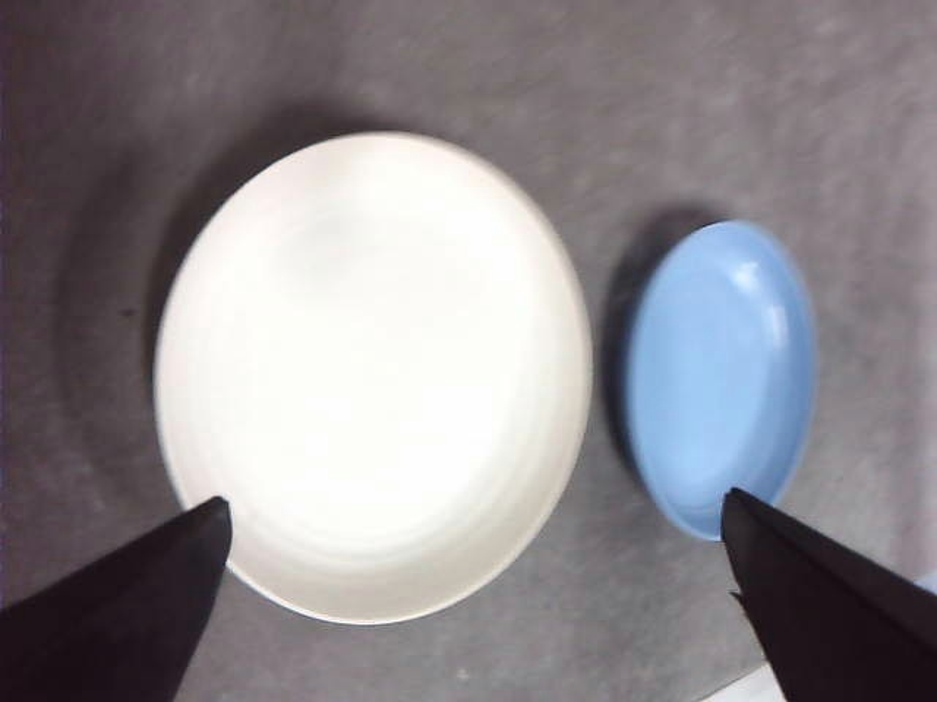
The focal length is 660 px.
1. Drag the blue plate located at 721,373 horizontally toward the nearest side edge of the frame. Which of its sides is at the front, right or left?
right
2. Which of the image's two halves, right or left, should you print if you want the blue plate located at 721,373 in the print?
right
